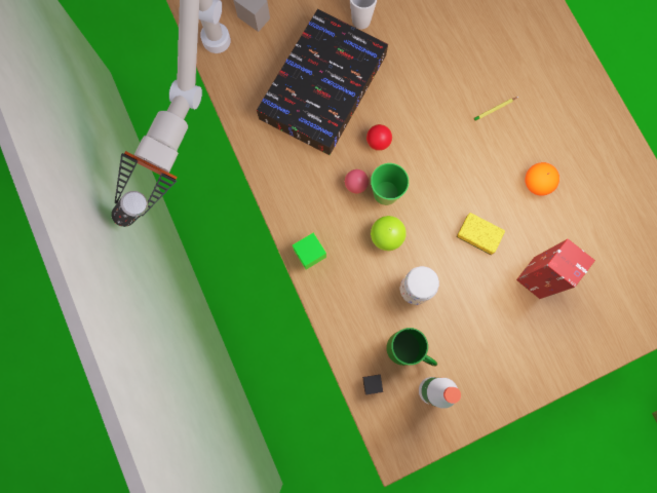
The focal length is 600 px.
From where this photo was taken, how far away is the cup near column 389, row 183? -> 4.7 ft
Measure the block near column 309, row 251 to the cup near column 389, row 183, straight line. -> 0.9 ft
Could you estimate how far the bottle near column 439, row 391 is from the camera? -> 3.8 ft
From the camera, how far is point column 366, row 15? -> 4.7 ft
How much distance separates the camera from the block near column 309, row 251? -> 4.4 ft
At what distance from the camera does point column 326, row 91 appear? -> 4.6 ft
